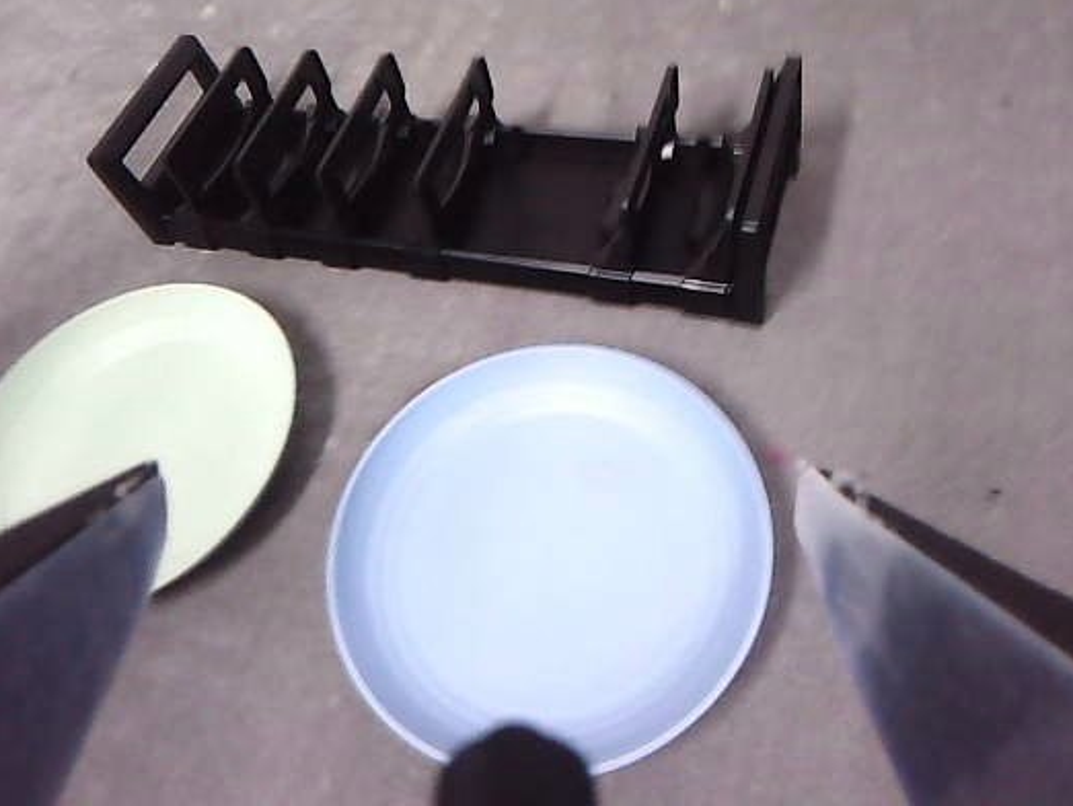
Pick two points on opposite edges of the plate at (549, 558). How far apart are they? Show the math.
Real size ≈ 19.9 cm
Opposite edges: (332, 538), (770, 573)
Size in the image = √((770 - 332)² + (573 - 538)²) = 439 px
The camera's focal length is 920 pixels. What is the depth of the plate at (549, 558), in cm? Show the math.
Depth = focal length · real size / size in the image = 920 · 19.9 / 439 = 41.7 cm
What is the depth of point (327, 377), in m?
0.521
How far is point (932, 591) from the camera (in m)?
0.103
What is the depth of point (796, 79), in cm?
46.0
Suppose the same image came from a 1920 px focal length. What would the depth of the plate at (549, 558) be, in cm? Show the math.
Depth = focal length · real size / size in the image = 1920 · 19.9 / 439 = 87.0 cm
